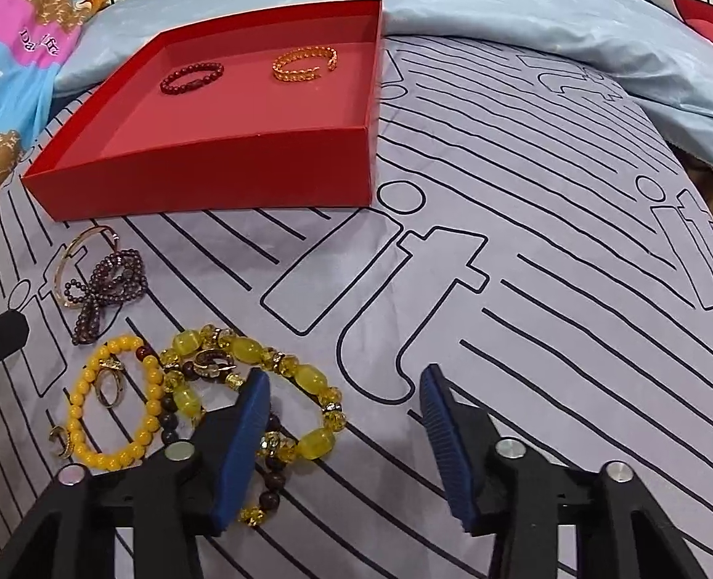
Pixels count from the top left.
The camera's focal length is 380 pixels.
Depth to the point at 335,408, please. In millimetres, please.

142 millimetres

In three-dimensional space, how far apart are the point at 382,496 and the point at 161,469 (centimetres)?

8.7 centimetres

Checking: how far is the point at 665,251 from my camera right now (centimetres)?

16.9 centimetres

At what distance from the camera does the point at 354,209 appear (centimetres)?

19.9 centimetres

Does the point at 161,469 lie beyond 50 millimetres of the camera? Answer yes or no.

yes

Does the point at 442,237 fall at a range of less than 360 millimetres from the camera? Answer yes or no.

yes

